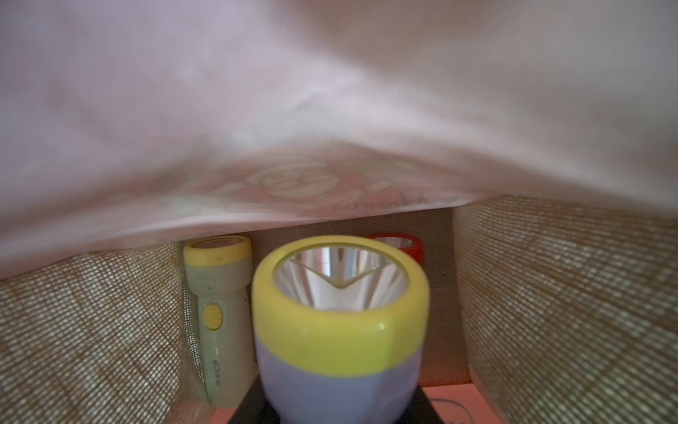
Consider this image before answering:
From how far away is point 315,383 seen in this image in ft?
0.169

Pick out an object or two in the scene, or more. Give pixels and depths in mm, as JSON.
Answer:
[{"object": "lilac flashlight", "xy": [339, 359], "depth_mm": 50}]

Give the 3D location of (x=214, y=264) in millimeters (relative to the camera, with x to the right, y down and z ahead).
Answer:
(-82, 31, 161)

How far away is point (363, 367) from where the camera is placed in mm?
51

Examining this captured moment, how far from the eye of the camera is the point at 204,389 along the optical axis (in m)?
0.178

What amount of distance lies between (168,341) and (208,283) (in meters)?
0.037

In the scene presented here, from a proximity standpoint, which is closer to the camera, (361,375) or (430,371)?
(361,375)

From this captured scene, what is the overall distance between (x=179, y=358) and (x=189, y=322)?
0.083ft

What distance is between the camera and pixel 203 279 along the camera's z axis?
0.163 metres

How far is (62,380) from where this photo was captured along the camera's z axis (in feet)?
0.311

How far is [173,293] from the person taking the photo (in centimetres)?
16.1

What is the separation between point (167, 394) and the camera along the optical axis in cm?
13.3

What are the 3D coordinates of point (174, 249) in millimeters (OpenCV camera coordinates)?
(-117, 23, 175)

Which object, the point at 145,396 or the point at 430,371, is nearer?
the point at 145,396

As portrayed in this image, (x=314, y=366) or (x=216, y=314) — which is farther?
(x=216, y=314)

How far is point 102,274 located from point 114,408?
6.0 centimetres

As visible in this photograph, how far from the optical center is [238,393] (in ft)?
0.608

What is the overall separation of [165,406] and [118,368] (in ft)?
0.112
